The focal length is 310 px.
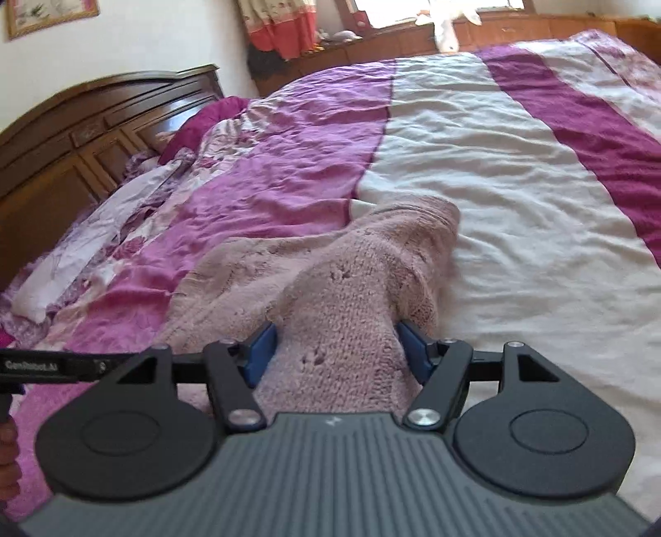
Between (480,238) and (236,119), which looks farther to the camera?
(236,119)

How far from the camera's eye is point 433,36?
158.5cm

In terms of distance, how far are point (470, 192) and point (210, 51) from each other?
7.203ft

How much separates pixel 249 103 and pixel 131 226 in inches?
34.94

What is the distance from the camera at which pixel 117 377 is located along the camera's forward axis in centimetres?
6.3

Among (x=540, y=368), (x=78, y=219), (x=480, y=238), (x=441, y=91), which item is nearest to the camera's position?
(x=540, y=368)

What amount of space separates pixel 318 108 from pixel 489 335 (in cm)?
85.7

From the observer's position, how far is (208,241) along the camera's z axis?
399 mm

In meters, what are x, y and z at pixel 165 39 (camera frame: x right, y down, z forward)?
(-1.032, -1.315, 1.306)

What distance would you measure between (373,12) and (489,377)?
2.79 meters

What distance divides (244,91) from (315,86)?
1329 mm

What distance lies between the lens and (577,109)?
36.8 centimetres

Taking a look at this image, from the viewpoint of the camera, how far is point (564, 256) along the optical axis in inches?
6.93

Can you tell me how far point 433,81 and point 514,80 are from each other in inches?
8.90

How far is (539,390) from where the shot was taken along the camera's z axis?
5.7 cm

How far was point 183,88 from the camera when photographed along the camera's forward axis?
1462 mm

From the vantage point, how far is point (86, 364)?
0.378 feet

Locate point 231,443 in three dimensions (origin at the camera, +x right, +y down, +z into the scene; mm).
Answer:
(-20, 36, 48)

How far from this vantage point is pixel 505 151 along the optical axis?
33.2cm

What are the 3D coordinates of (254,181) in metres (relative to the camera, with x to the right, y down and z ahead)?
(-0.156, -0.143, 0.573)

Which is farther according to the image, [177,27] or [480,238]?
[177,27]

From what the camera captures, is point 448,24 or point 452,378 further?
point 448,24

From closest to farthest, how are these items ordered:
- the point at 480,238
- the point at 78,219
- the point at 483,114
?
the point at 480,238 < the point at 483,114 < the point at 78,219
